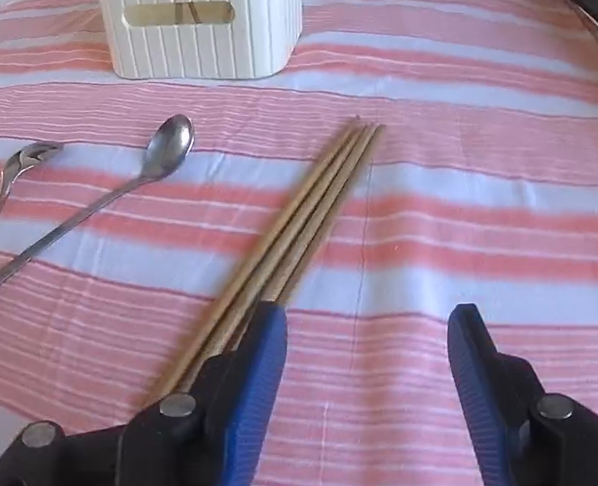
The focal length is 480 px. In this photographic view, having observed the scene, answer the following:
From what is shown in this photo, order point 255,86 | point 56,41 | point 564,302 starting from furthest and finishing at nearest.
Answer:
point 56,41
point 255,86
point 564,302

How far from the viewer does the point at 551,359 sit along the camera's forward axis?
0.187 m

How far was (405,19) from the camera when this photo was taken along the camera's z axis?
43.8 cm

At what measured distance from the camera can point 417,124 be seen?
12.31 inches

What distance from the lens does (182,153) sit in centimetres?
28.4

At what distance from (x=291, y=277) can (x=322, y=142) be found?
112mm

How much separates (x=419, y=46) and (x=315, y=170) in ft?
0.648

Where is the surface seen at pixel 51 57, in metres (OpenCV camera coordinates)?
(-0.265, -0.181, 0.426)

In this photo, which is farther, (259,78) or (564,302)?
(259,78)

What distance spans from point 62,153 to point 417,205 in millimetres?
246

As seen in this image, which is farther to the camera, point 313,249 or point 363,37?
point 363,37

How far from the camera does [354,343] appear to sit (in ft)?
0.665

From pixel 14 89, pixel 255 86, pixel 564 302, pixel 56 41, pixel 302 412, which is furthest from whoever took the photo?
pixel 56 41

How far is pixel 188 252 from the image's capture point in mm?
244

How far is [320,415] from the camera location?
0.181 meters

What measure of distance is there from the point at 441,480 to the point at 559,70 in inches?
14.53

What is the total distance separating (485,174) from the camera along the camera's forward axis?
0.273 metres

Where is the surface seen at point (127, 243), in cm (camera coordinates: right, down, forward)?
(-9.4, 0.2, 25.0)

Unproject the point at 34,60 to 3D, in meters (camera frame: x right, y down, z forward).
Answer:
(-0.286, -0.179, 0.426)

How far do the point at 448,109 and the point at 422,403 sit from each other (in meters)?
0.223

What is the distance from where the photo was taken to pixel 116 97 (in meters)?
0.354

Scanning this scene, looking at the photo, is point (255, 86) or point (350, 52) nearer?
point (255, 86)

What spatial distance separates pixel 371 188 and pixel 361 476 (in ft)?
0.529
